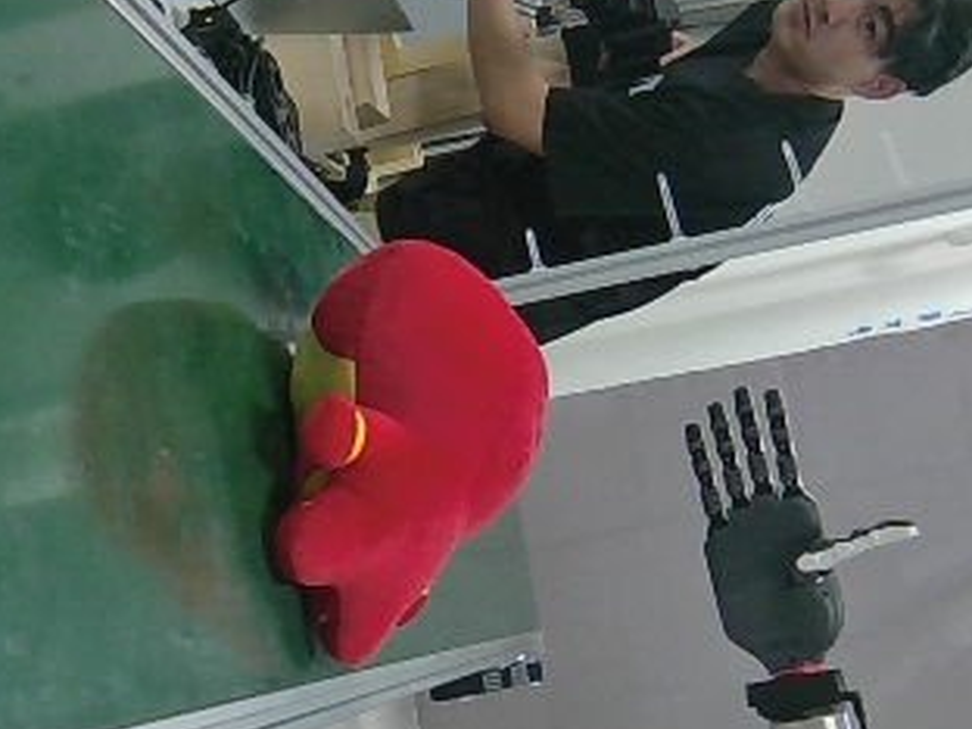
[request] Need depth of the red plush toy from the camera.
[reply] roughly 631 millimeters
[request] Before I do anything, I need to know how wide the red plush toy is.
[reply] roughly 112 millimeters
